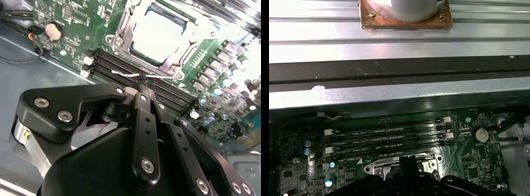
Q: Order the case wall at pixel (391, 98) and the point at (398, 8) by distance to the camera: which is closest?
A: the case wall at pixel (391, 98)
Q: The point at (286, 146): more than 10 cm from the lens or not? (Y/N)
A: Y
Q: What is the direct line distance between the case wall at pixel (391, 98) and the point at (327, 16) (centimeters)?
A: 25.2 cm
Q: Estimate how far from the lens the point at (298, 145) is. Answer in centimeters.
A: 19.3 cm
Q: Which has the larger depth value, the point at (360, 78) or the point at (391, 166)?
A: the point at (391, 166)
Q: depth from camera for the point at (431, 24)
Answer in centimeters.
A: 27.2 cm
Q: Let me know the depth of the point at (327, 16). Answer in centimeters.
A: 25.5 cm
